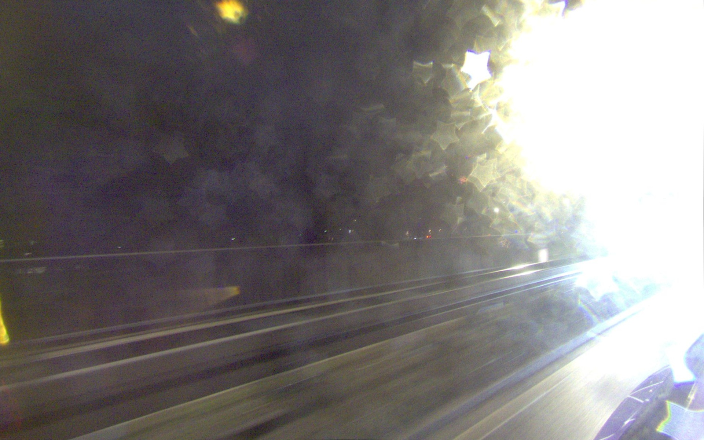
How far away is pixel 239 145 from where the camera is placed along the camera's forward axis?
232 feet

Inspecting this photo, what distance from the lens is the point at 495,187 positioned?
10949 millimetres

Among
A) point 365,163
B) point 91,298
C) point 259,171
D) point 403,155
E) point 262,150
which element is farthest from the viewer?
point 262,150

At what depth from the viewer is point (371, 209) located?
13932mm

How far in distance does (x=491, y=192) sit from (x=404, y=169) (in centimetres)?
427

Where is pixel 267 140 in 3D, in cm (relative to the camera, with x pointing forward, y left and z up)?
(7550, 1652, 1510)

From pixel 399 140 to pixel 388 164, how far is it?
5.62ft

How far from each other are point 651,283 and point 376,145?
10.5 meters

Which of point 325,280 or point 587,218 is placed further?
point 587,218

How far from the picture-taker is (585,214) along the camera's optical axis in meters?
43.6

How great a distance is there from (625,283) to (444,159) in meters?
6.07

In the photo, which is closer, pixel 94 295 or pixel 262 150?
pixel 94 295

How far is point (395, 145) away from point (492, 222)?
5.09 metres

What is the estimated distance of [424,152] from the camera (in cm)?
1504

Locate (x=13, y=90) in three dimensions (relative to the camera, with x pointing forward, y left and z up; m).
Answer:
(5.56, 5.11, 1.84)

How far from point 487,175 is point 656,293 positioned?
476cm

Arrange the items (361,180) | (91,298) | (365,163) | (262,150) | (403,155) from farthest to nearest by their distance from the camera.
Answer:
(262,150)
(91,298)
(361,180)
(365,163)
(403,155)

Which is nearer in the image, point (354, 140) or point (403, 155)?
point (403, 155)

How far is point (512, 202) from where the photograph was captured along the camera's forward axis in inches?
491

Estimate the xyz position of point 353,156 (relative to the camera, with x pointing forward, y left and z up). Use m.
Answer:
(14.66, -0.25, 2.32)

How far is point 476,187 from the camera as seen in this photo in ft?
37.5

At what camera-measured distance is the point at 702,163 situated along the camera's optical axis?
72490 millimetres

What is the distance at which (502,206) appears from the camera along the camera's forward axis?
42.8 ft
